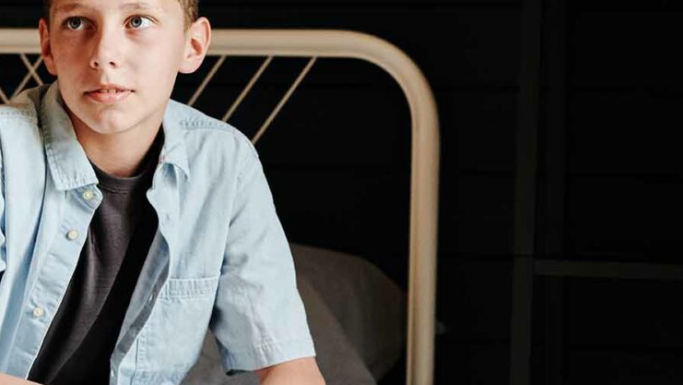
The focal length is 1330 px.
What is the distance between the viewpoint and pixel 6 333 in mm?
1613

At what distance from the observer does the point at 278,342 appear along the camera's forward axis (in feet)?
5.48

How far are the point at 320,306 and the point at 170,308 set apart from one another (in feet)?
1.35

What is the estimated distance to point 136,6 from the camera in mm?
1598

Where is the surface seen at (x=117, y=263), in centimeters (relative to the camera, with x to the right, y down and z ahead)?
(-28, 9, 167)

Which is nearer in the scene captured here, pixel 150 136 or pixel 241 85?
pixel 150 136

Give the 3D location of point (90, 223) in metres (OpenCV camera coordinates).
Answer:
(-0.31, 0.04, 1.65)

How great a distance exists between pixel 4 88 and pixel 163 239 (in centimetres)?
85

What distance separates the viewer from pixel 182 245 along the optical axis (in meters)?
1.69

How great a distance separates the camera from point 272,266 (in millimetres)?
1721

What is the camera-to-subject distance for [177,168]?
65.9 inches

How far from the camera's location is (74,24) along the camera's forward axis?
1.61m

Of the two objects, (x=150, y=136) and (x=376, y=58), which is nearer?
(x=150, y=136)

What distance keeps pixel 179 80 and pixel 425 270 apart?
1.83 feet

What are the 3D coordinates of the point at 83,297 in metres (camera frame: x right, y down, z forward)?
(-0.32, 0.13, 1.65)

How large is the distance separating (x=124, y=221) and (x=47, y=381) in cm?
22

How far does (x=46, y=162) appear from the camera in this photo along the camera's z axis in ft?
5.30

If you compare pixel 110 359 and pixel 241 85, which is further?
pixel 241 85

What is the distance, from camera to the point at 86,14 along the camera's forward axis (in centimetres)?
159

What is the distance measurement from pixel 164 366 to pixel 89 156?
0.28 meters

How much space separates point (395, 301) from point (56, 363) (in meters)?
0.72
